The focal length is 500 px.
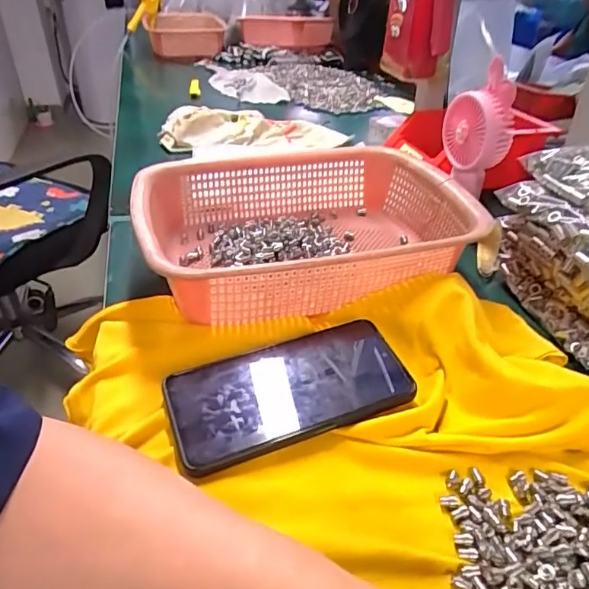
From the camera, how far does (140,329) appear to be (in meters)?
0.40

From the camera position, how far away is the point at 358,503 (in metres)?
0.30

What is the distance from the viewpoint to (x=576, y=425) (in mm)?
326

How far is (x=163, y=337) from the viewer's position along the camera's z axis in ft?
1.28

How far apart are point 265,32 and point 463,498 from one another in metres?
1.26

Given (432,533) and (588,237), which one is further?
(588,237)

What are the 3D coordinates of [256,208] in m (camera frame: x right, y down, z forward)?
(-0.042, -0.096, 0.561)

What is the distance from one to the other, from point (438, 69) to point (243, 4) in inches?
32.75

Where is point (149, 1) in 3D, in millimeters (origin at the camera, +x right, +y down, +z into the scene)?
(-388, -785, 1344)

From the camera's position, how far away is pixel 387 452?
12.57 inches

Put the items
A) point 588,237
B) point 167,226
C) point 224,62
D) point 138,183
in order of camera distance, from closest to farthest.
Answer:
point 588,237
point 138,183
point 167,226
point 224,62

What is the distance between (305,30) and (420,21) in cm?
78.8

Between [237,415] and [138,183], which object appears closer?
[237,415]

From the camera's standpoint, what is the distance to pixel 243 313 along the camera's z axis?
0.39m

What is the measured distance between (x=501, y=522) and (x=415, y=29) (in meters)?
0.57

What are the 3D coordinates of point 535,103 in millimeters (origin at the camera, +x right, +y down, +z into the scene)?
(398, -317, 831)

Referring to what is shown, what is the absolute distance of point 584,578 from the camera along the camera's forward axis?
256 millimetres

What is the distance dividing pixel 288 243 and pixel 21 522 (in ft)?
1.06

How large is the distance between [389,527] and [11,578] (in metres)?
0.19

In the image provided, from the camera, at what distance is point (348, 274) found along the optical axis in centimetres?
39.0

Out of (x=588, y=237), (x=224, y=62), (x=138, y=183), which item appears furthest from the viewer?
(x=224, y=62)

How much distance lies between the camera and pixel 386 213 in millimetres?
574

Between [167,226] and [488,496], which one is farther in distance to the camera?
[167,226]
